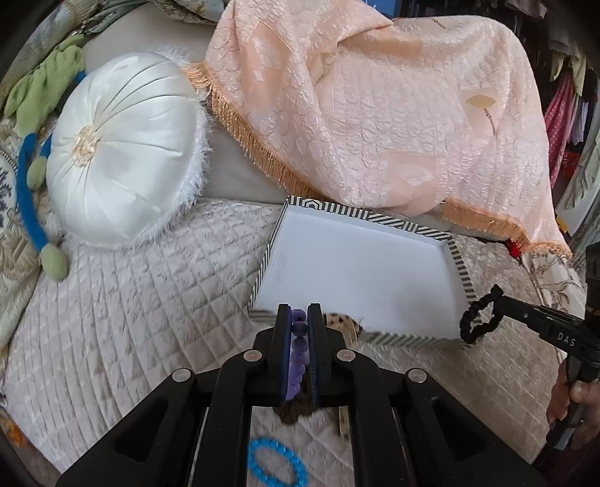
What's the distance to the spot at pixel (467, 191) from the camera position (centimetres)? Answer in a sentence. The camera's distance to the spot at pixel (467, 191) comes out to 36.6 cm.
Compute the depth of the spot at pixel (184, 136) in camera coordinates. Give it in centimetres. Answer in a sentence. The spot at pixel (184, 136) appears at a camera distance of 28.1 cm.
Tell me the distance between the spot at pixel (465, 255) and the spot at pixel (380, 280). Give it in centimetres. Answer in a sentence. A string stretched from the spot at pixel (465, 255) to the spot at pixel (380, 280) would measure 24.8 cm.
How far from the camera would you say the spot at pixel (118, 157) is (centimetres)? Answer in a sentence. The spot at pixel (118, 157) has a depth from the camera of 24.0 cm.
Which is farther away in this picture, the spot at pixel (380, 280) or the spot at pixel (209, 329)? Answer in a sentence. Checking the spot at pixel (380, 280) against the spot at pixel (209, 329), the farther from the camera turns out to be the spot at pixel (380, 280).
